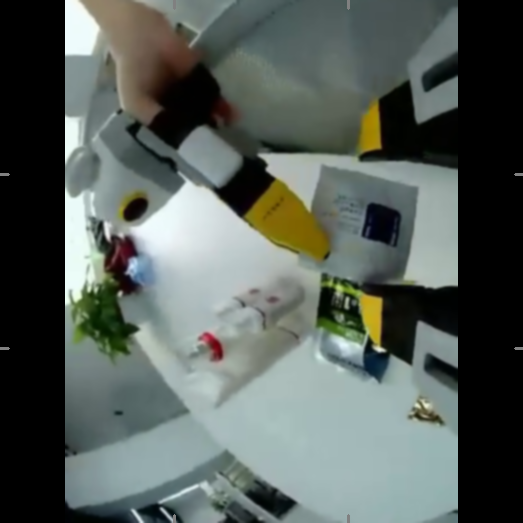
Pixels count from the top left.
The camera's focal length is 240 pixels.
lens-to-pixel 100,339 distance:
0.766 m
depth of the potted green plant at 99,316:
0.762 m
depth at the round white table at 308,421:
0.386 m
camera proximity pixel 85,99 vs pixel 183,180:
pixel 183,180
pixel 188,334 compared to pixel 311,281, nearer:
pixel 311,281
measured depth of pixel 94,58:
1.103 m
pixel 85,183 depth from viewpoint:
0.127 m
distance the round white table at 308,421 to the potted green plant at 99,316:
0.821 m
